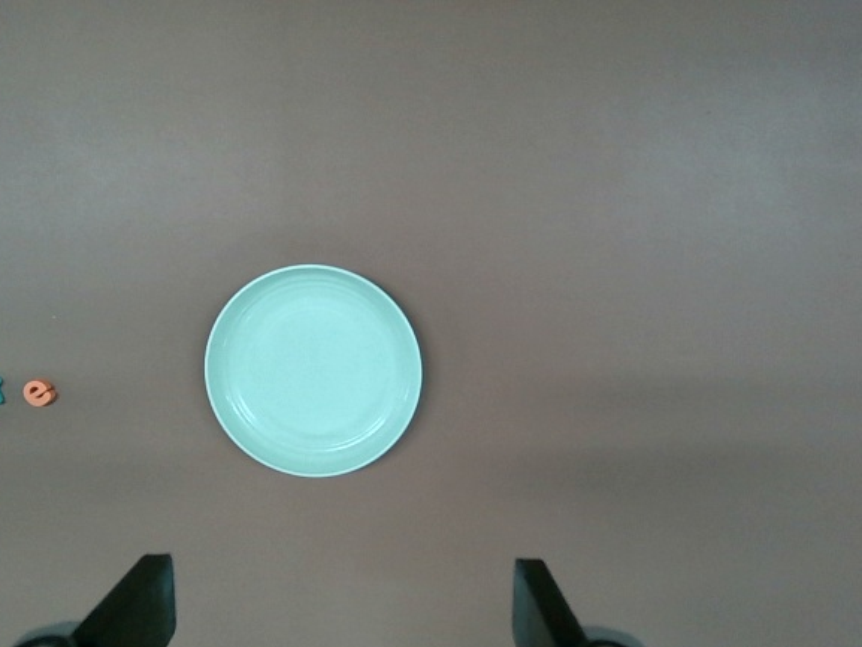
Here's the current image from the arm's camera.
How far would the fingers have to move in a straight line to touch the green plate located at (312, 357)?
My estimate: 39 centimeters.
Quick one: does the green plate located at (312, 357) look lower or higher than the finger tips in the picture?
The green plate located at (312, 357) is higher in the picture.
